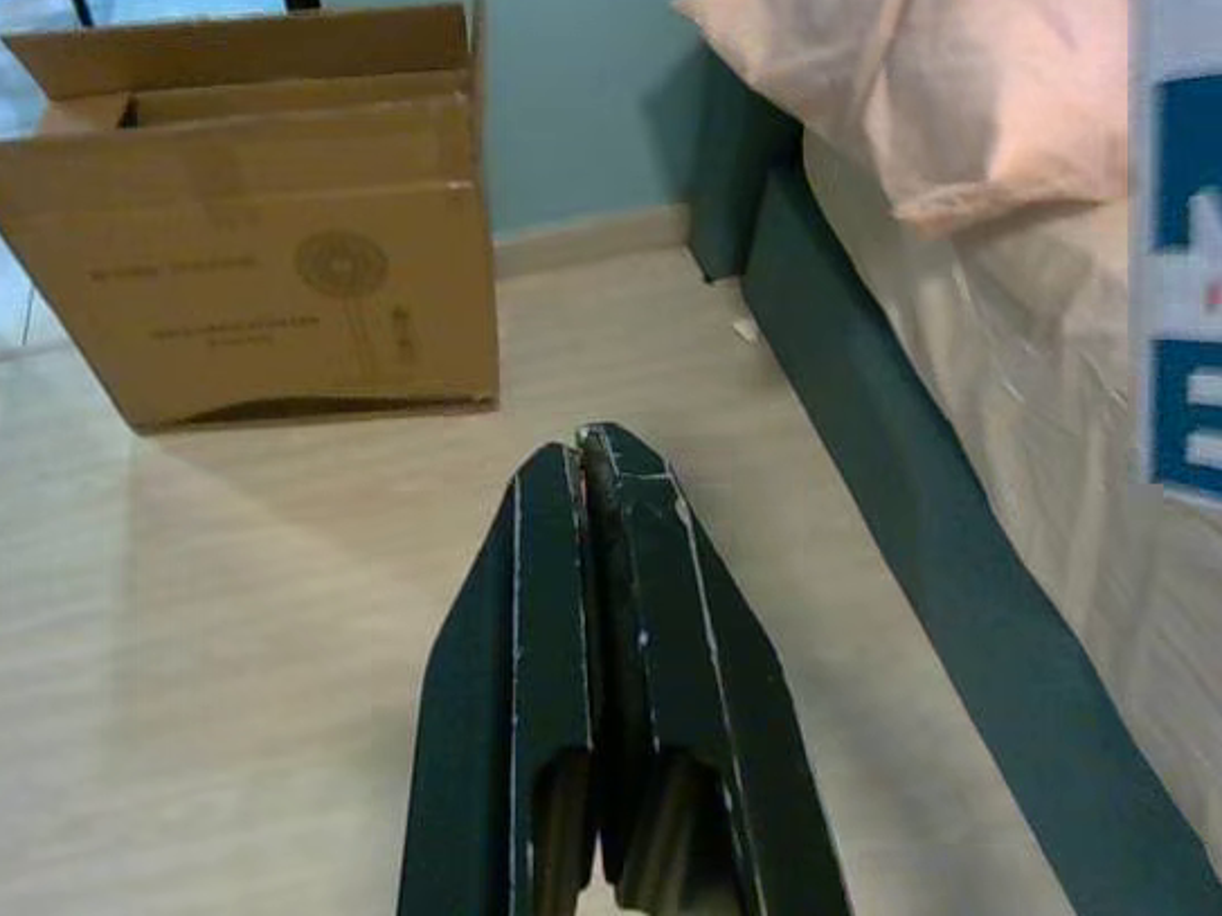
Measured across, the brown box comes to 41.4 cm.
Looking through the camera, the brown box is about 78.6 cm away.
